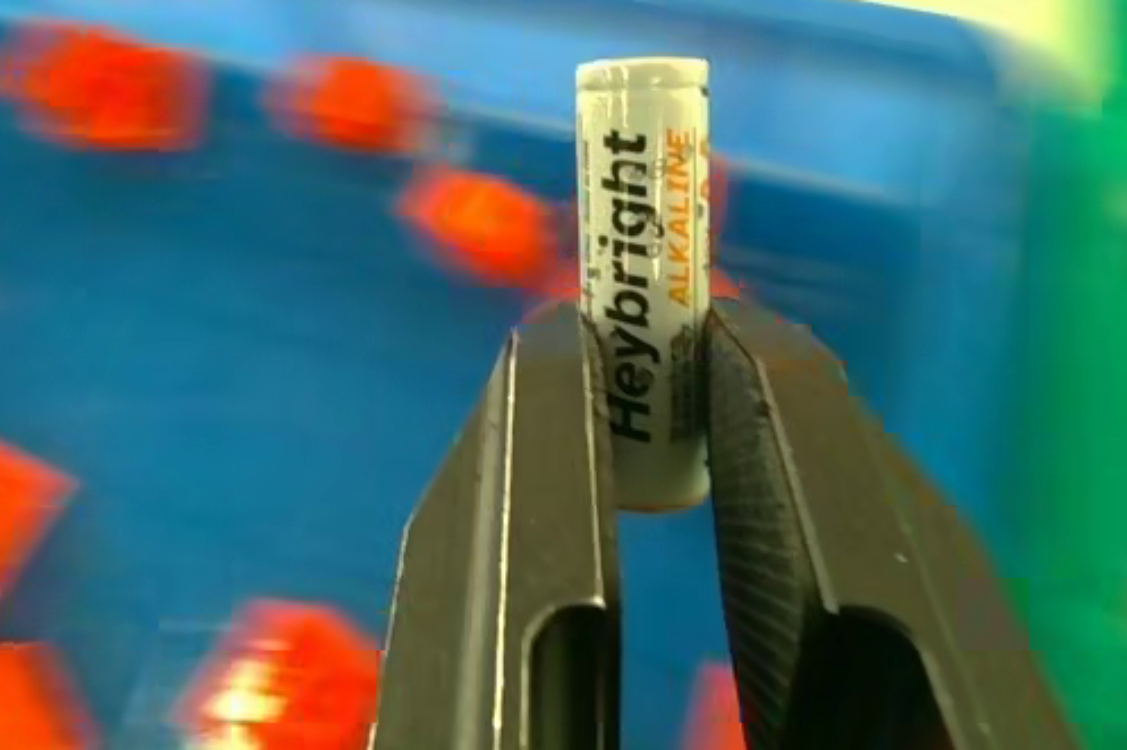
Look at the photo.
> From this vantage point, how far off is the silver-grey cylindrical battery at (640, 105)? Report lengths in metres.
0.085 metres
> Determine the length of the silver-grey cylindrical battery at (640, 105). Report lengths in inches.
1.8 inches
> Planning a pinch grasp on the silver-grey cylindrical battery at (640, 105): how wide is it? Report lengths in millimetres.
13 millimetres
